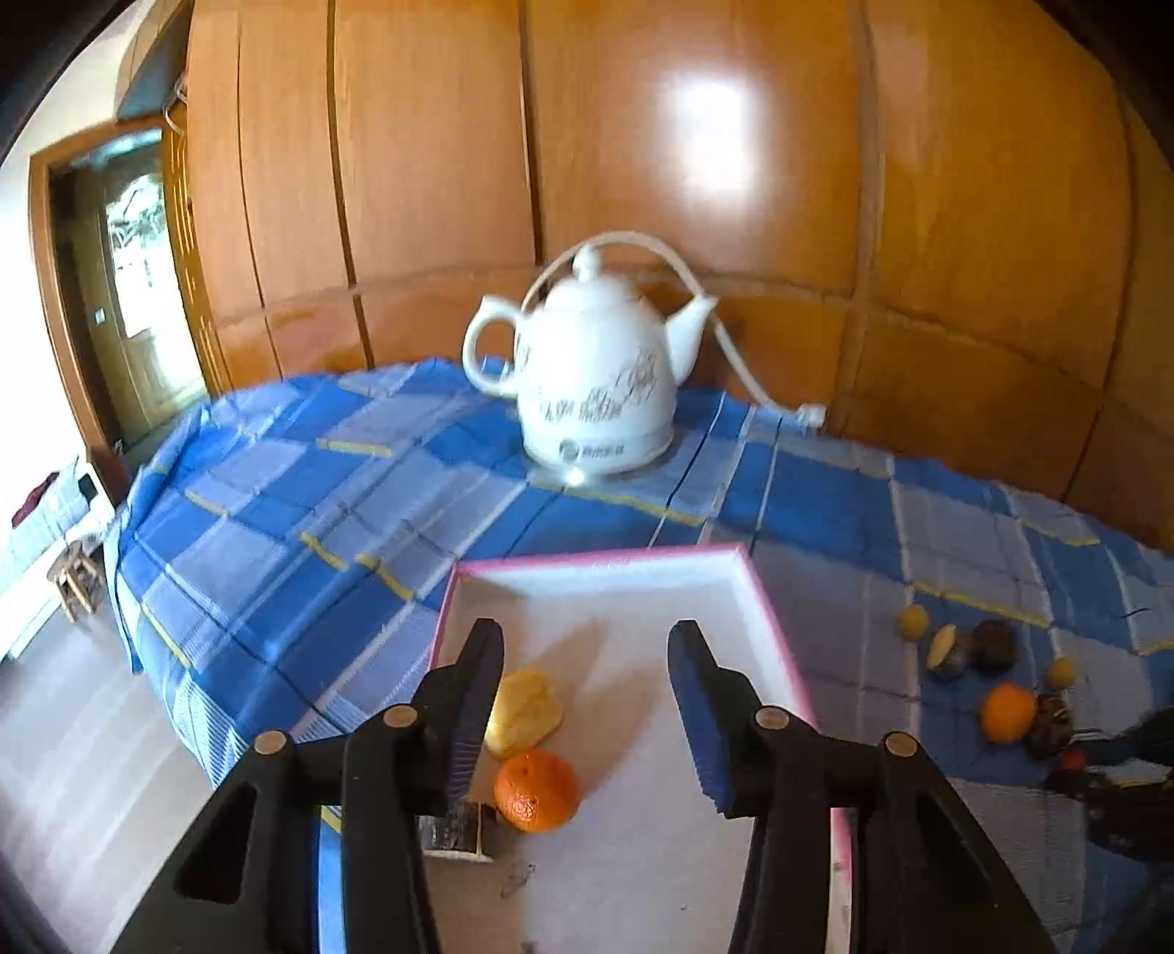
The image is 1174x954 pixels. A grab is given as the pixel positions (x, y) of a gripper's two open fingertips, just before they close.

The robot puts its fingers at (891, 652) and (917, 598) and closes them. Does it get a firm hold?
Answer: Yes

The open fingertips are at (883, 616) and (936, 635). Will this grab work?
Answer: No

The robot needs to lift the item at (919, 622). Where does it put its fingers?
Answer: [[897, 652], [917, 601]]

